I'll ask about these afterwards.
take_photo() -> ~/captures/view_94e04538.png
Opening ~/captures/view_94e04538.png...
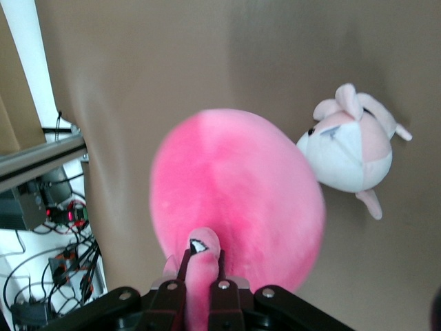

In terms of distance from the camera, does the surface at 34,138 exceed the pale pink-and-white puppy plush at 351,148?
Yes

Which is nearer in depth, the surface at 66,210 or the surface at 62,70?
That's the surface at 62,70.

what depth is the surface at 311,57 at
Approximately 16.7 inches.

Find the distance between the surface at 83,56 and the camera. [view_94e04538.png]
Maybe 20.1 inches.

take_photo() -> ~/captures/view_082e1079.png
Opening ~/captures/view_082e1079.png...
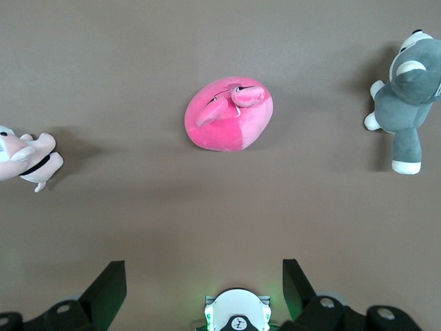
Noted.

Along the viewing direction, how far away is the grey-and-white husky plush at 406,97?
The grey-and-white husky plush at 406,97 sits about 19.9 inches away.

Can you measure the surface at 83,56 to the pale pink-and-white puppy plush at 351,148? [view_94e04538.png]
Roughly 19.8 inches in a straight line.

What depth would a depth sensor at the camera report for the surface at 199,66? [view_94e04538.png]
It's roughly 18.4 inches from the lens.

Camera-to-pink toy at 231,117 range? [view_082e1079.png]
Somewhere near 19.2 inches.

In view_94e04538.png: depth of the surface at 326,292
Its depth is about 22.0 inches.

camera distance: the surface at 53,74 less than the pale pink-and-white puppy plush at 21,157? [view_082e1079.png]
No

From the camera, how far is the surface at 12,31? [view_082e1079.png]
I'd say 23.5 inches.

